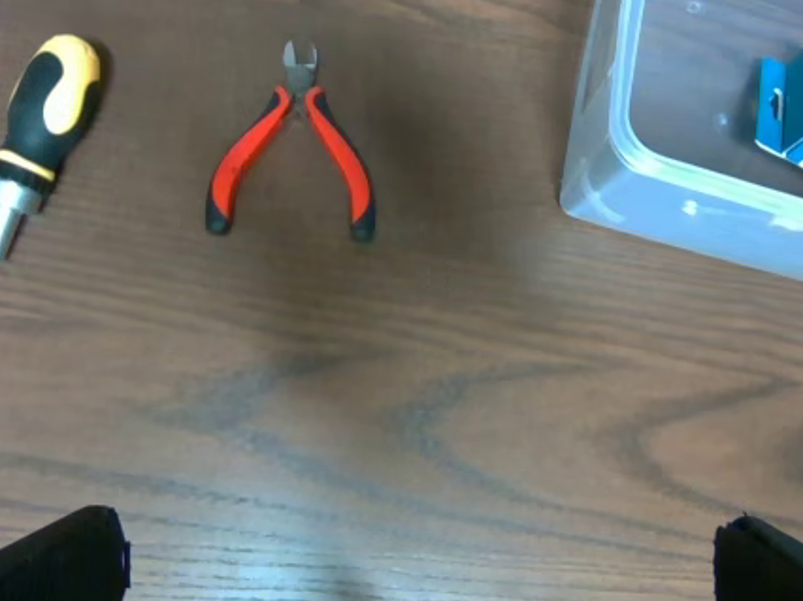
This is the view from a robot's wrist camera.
To wedge a folded napkin into the gap between the pliers at (300, 91) and the yellow-handled screwdriver at (57, 91), which side of the pliers at (300, 91) should it go against, from the camera's view: right or left?

left

Is the x-value of the pliers at (300, 91) larger than that of the yellow-handled screwdriver at (57, 91) in the image?

yes

